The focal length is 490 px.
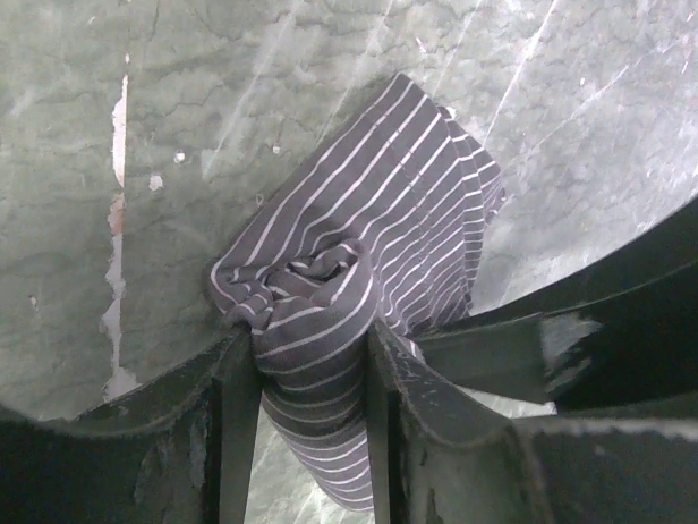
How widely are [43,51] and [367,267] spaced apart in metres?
0.089

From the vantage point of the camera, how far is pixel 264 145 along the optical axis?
5.45 inches

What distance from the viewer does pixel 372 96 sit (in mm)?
158

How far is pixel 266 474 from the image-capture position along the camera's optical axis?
187 millimetres

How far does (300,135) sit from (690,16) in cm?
28.3

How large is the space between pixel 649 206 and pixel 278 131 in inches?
12.74

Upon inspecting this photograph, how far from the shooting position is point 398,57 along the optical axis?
0.523 feet

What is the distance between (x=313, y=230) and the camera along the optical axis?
14.4cm

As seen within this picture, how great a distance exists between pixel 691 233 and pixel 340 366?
0.115 m

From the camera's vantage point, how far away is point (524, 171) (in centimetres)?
23.2

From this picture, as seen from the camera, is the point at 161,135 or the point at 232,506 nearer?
the point at 232,506

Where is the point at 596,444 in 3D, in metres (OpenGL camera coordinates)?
(0.017, -0.012, -0.033)

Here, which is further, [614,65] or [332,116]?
[614,65]

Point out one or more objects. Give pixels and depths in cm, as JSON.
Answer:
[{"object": "cloth", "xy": [389, 239], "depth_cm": 16.0}]

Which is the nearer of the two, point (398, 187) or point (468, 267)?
point (398, 187)

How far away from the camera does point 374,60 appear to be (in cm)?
15.3

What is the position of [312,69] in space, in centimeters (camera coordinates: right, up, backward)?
(-1.1, 5.5, -14.0)

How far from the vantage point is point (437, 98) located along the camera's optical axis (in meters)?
0.177
